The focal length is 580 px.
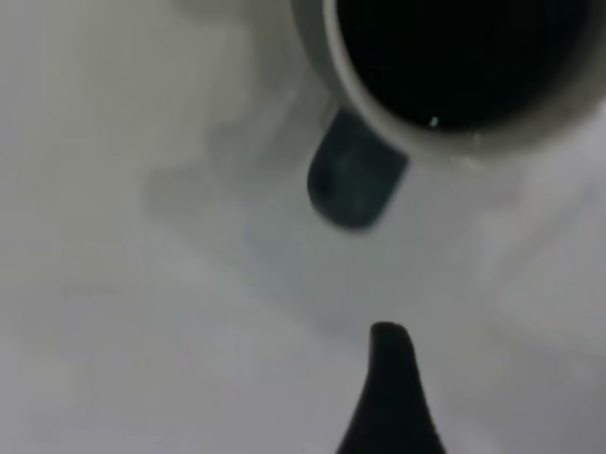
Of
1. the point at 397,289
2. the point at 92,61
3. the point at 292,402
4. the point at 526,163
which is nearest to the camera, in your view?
the point at 92,61

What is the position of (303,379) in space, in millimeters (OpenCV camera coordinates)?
(-3, 77, 306)

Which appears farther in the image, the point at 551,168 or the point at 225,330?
the point at 225,330

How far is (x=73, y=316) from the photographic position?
28.8 cm

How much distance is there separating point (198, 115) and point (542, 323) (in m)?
0.20

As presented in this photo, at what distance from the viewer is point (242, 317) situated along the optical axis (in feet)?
0.95

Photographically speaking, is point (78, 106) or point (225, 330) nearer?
point (78, 106)

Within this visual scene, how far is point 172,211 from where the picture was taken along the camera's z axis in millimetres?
267

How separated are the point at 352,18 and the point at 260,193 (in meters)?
0.08

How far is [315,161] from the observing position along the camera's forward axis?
0.817 ft

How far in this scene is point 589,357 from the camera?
30.4cm

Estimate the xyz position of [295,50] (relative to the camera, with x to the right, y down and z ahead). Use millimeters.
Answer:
(-6, -75, 238)

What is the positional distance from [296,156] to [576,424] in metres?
0.22

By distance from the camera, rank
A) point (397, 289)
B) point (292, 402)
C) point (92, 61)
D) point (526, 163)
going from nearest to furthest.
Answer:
point (92, 61)
point (526, 163)
point (397, 289)
point (292, 402)

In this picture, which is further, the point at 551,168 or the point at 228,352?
the point at 228,352

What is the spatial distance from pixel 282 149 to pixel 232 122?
0.03 meters

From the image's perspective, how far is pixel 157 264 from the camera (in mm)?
277

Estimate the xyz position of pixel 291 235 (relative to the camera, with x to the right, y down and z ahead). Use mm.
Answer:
(-9, 1, 273)

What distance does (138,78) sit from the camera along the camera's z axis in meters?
0.24

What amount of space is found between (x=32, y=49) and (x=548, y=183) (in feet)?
0.75

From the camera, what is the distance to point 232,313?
0.948 ft

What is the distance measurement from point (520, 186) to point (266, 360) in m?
0.15

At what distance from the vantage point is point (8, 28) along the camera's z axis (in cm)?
23.5
